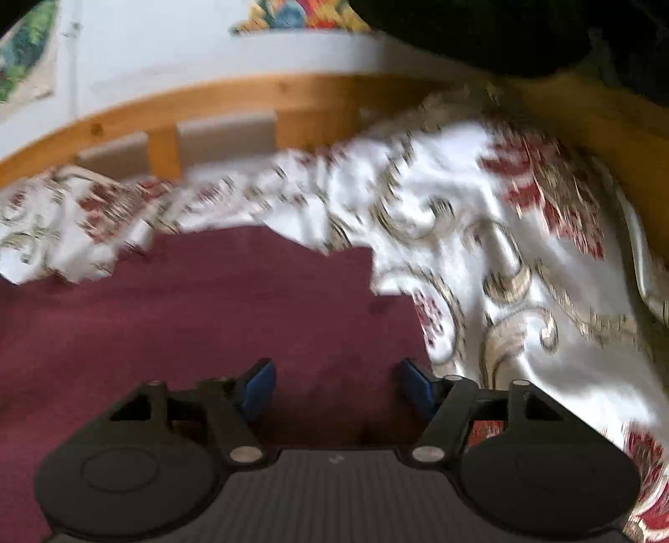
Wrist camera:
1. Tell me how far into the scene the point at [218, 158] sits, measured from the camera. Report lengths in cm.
41.1
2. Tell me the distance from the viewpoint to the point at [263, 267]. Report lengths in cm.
20.5
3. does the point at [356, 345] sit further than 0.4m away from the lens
Nope.
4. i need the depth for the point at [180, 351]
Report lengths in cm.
17.0
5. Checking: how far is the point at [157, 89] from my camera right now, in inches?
14.0
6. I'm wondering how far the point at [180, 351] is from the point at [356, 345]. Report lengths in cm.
10.6
